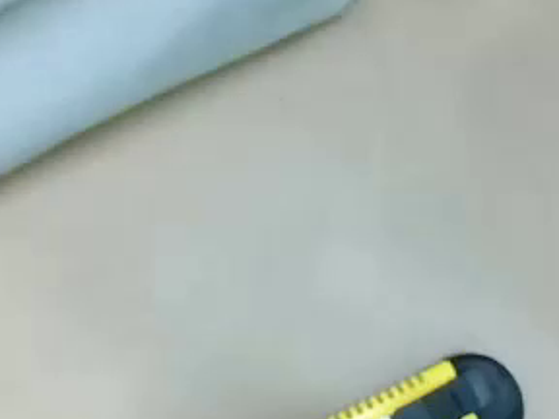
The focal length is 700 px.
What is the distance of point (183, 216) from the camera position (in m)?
0.252

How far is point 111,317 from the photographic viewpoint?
0.798ft

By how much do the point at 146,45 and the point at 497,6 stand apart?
14.6 centimetres

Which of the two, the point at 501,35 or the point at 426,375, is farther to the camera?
the point at 501,35

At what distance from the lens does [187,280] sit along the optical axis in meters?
0.247

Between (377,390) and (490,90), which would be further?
(490,90)

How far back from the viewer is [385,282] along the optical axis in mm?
248

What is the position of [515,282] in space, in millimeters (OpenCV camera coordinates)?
(87, 26, 249)

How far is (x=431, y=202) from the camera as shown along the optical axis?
0.255 metres

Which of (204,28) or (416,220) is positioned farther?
(416,220)

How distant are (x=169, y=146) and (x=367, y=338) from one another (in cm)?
10.0

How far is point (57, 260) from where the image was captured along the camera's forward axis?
24.8 cm

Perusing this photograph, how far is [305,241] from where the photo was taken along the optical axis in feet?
0.823

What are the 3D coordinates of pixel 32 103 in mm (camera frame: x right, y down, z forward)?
(-80, -35, 217)

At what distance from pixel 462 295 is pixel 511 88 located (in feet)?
0.282

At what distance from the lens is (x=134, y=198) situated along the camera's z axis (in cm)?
25.3

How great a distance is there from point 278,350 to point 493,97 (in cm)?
12.8

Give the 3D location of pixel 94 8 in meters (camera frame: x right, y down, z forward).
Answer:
(-0.056, -0.061, 0.203)

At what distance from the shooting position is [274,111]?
10.31 inches

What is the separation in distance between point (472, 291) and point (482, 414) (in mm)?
45
